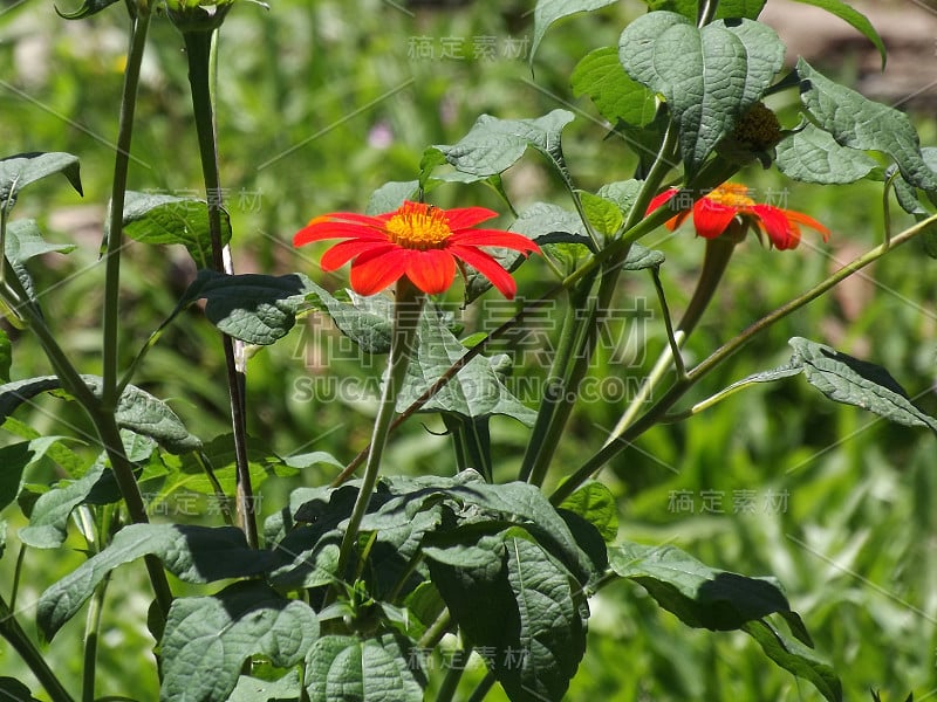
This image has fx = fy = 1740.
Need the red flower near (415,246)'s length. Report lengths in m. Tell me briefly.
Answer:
That's around 0.069 m.
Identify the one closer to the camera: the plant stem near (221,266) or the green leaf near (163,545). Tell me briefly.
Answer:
The closer one is the green leaf.
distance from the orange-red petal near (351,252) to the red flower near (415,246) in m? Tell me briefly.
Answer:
Straight line: 0.019 m.
